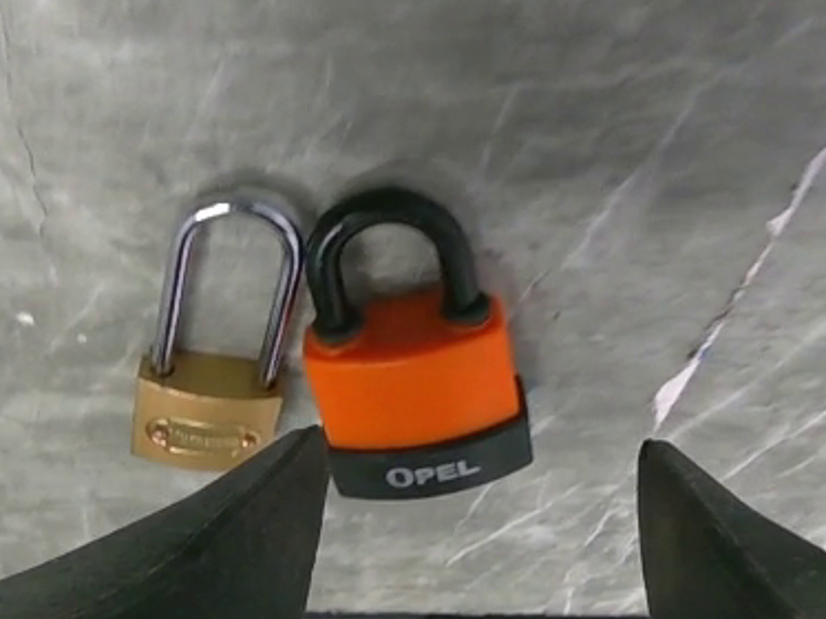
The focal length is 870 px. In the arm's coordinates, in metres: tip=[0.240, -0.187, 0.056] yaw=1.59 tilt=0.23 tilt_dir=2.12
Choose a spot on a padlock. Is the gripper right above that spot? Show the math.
Padlock: at (418, 392)
Spot straight below the gripper: (456, 323)
Error right in the picture ≈ -0.009 m
Error up in the picture ≈ -0.014 m
Picture right, in the arm's axes = (cos(yaw), sin(yaw)) = (cos(1.59), sin(1.59)) = (-0.019, 1.000)
Picture up, in the arm's axes = (-sin(yaw), cos(yaw)) = (-1.000, -0.019)
Move = error right × picture right + error up × picture up = -0.009 × (-0.019, 1.000) + (-0.014) × (-1.000, -0.019) = (0.014, -0.009) m
New position = tip + move = (0.240, -0.187) + (0.014, -0.009) = (0.254, -0.196) m
Length of the move = √(0.014² + (-0.009)²) = 0.017 m
Lined up (within 0.02 m)? 0.017 < 0.02, so yes
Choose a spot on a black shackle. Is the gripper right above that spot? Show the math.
Black shackle: at (374, 208)
Spot straight below the gripper: (456, 323)
Error right in the picture ≈ -0.014 m
Error up in the picture ≈ 0.023 m
Picture right, in the arm's axes = (cos(yaw), sin(yaw)) = (cos(1.59), sin(1.59)) = (-0.019, 1.000)
Picture up, in the arm's axes = (-sin(yaw), cos(yaw)) = (-1.000, -0.019)
Move = error right × picture right + error up × picture up = -0.014 × (-0.019, 1.000) + 0.023 × (-1.000, -0.019) = (-0.023, -0.014) m
New position = tip + move = (0.240, -0.187) + (-0.023, -0.014) = (0.217, -0.201) m
Length of the move = √((-0.023)² + (-0.014)²) = 0.027 m
Lined up (within 0.02 m)? 0.027 ≥ 0.02, so no
